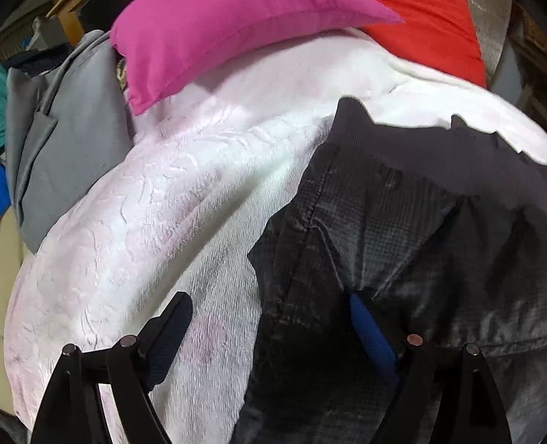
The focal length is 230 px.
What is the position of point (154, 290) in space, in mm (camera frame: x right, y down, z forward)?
(-95, 53, 156)

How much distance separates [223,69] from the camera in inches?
10.49

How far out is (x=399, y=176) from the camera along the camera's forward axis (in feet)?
0.43

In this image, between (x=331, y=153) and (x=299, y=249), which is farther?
(x=331, y=153)

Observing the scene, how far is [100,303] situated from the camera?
158 mm

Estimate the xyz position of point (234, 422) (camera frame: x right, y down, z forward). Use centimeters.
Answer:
(-2.4, 12.5, 9.9)

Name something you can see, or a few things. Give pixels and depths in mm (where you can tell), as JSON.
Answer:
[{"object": "grey garment", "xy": [62, 135]}, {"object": "large black quilted garment", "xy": [398, 239], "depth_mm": 104}, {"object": "white textured bedspread", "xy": [158, 220], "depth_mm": 194}, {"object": "red cushion", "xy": [428, 28]}, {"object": "magenta pillow", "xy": [225, 28]}]

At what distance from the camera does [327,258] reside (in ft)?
0.36

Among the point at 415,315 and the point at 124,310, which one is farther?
the point at 124,310

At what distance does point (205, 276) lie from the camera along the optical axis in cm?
15.5

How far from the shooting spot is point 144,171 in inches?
9.68

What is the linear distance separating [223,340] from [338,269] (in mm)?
88

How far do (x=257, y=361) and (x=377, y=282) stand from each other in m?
0.07

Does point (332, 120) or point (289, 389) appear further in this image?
point (332, 120)

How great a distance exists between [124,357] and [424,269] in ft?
0.45

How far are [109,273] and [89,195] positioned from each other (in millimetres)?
161

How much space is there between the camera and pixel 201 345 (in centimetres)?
13.1

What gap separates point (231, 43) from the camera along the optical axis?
0.19m
